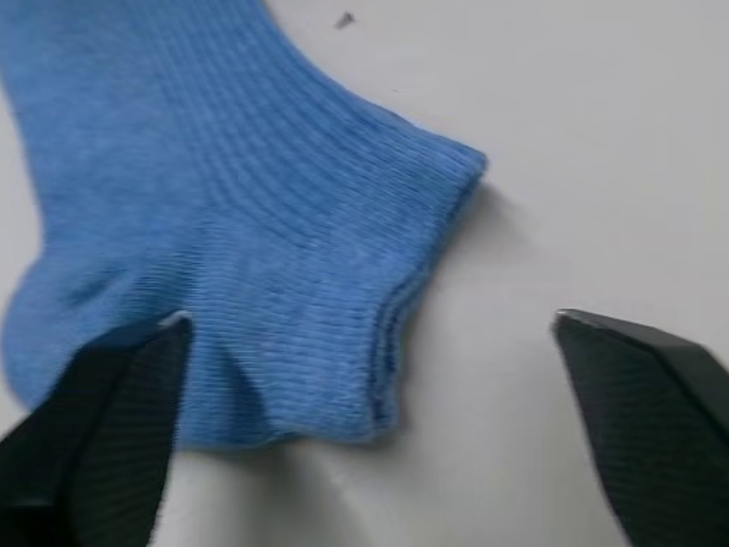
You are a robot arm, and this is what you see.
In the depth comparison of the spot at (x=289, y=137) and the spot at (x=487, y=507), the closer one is the spot at (x=487, y=507).
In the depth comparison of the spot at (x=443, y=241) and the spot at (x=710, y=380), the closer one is the spot at (x=710, y=380).
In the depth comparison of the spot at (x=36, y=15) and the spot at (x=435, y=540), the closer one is the spot at (x=435, y=540).
